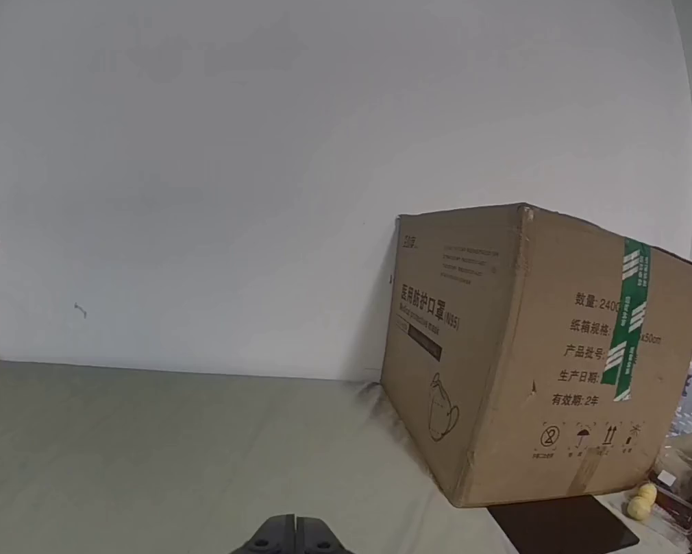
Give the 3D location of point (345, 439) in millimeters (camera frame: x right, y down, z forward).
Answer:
(5, 335, 764)

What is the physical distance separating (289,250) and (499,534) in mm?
853

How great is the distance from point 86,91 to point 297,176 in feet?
2.267

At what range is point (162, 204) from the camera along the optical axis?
1002 mm

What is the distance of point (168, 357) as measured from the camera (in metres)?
1.041

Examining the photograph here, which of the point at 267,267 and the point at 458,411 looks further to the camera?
the point at 267,267

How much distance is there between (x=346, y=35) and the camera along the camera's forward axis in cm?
103.8

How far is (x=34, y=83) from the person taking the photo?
0.872 m

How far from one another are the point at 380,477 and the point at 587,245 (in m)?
0.524

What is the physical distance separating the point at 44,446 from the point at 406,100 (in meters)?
1.239

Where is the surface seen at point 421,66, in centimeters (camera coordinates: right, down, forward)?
(23.7, -64.0, 108.2)

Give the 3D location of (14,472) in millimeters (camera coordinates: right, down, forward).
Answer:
(-555, 302, 429)

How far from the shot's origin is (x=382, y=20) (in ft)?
3.442

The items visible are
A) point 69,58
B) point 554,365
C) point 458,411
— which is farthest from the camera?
point 69,58

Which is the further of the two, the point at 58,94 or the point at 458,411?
the point at 58,94

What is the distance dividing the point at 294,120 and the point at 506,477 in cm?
99.1

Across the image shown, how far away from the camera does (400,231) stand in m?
1.118

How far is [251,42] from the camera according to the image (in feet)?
3.265

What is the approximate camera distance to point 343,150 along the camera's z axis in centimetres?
107.8

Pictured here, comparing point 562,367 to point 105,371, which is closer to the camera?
point 562,367

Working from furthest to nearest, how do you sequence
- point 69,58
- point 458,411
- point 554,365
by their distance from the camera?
1. point 69,58
2. point 458,411
3. point 554,365

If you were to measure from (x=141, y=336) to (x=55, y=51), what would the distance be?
972 mm

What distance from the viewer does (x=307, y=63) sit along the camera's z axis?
1.031m
